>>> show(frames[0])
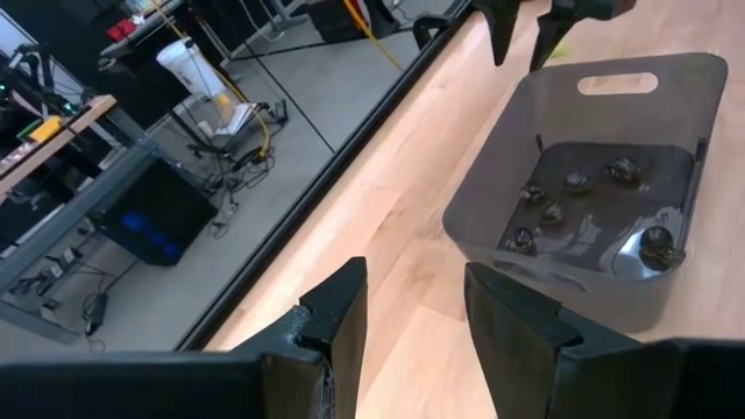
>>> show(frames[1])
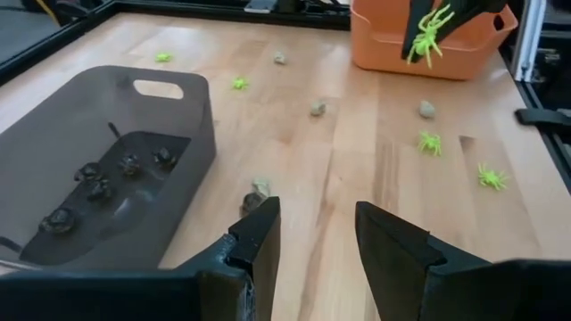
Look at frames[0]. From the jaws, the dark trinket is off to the right as seen in the photo.
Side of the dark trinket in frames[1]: left.
